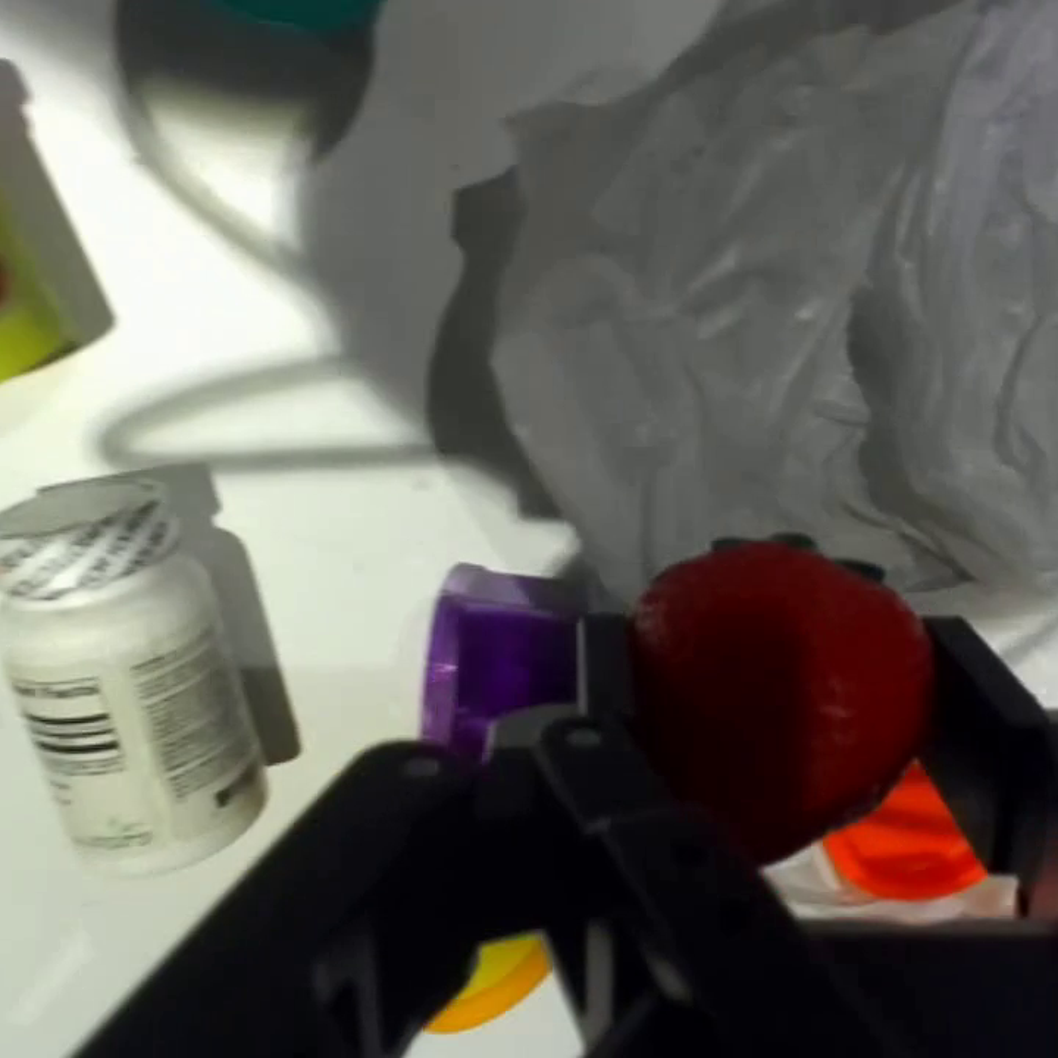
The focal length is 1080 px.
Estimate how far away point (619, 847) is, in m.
0.097
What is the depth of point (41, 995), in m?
0.311
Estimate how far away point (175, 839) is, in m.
0.249
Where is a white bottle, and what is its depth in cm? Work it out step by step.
Pixel: (115, 659)
Endpoints: (66, 485), (178, 866)
Span in the image = sqrt((178 - 66)**2 + (866 - 485)**2) = 397 px
Real span ~ 9.3 cm
Depth = focal length * real span / span in the image = 1080 * 9.3 / 397 = 25.3 cm
